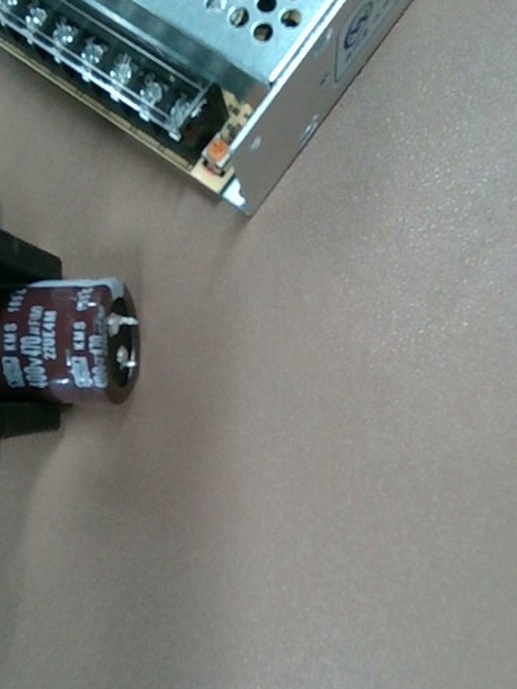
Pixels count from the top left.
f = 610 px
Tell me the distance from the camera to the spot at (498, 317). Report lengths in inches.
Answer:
6.0 inches
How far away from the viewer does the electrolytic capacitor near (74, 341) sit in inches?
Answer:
5.3 inches
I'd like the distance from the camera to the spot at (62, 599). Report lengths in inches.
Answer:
6.0 inches
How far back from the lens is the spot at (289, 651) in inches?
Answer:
5.7 inches
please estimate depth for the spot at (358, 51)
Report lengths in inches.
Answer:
6.0 inches
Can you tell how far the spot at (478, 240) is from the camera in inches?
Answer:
6.1 inches
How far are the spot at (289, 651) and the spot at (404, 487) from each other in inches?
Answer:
1.9 inches
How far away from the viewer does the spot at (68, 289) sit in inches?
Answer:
5.5 inches
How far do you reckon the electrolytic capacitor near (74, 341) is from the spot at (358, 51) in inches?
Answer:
3.9 inches
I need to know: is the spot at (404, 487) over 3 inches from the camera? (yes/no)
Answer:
Yes
